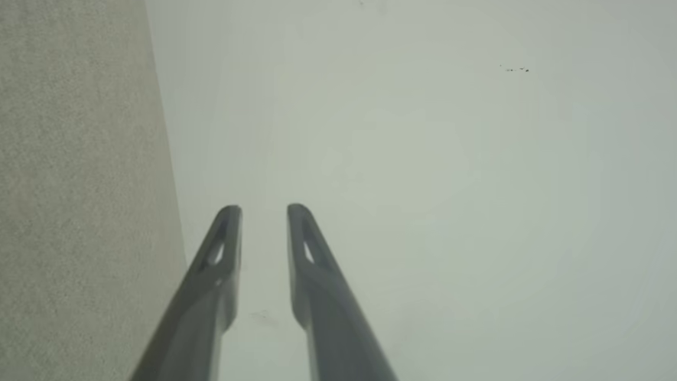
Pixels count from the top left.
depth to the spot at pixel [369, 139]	26.6 in
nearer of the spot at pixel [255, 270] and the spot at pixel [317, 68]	the spot at pixel [317, 68]
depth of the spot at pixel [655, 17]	24.2 in
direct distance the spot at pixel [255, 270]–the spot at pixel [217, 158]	11.6 in
